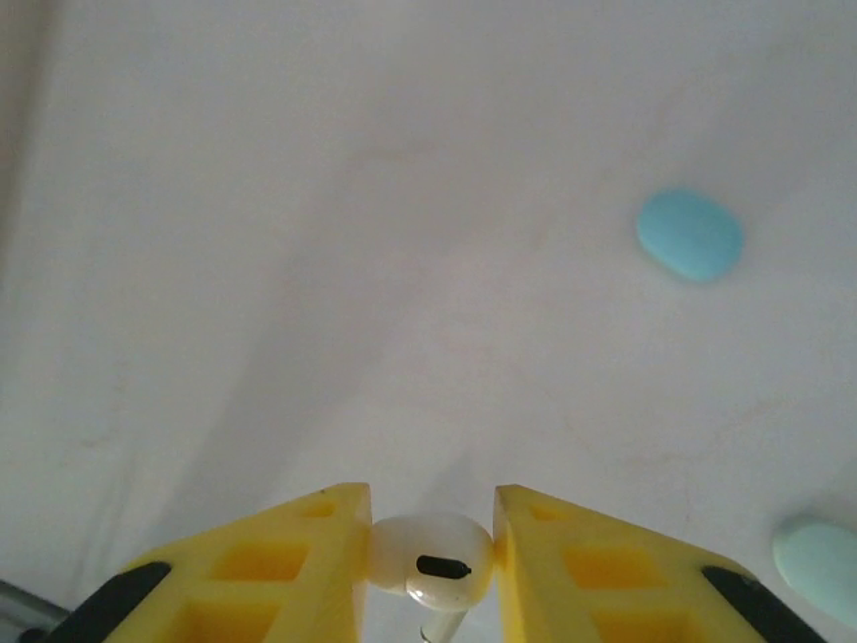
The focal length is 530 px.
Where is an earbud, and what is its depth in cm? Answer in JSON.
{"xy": [426, 556], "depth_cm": 8.4}
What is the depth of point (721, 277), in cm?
31.1
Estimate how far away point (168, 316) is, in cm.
45.7
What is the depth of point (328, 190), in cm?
41.6
